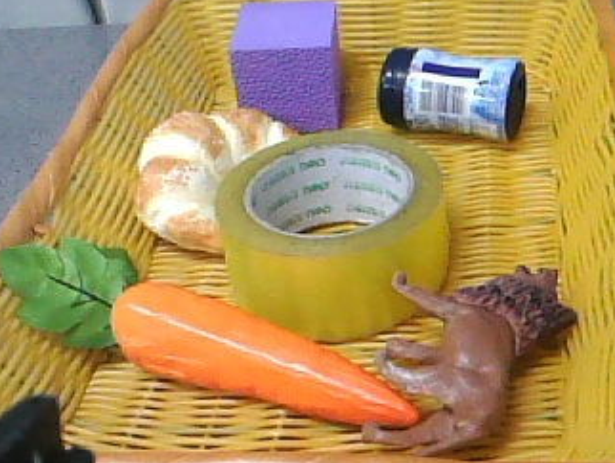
Operator: Out of the brown toy animal and the croissant, which is farther from where the gripper's fingertips are?
Robot: the croissant
Operator: With fingertips that can travel 87 cm in a straight line, would the gripper fail to reach the tape?
Robot: no
Operator: Moving the purple block at column 287, row 58 toward the tape: up or down, as seen in the picture?
Robot: down
Operator: Compared with the brown toy animal, is the purple block at column 287, row 58 further right or left in the photo?
Robot: left
